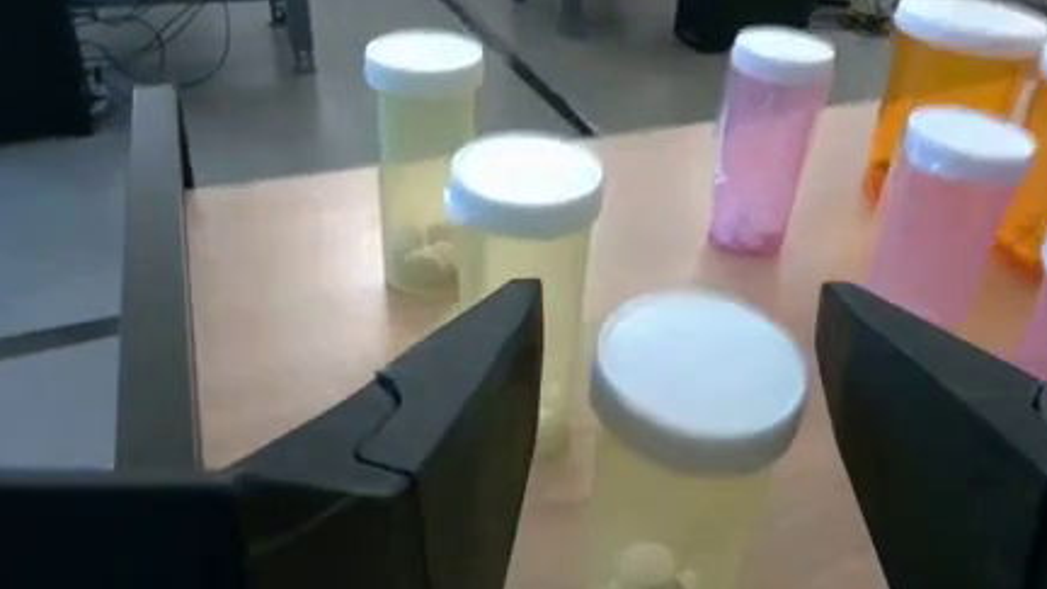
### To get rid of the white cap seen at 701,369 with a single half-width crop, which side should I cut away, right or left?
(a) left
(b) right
b

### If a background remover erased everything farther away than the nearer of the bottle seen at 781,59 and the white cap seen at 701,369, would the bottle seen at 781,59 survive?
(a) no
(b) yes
a

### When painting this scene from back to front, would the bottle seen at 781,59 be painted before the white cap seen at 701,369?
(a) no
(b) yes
b

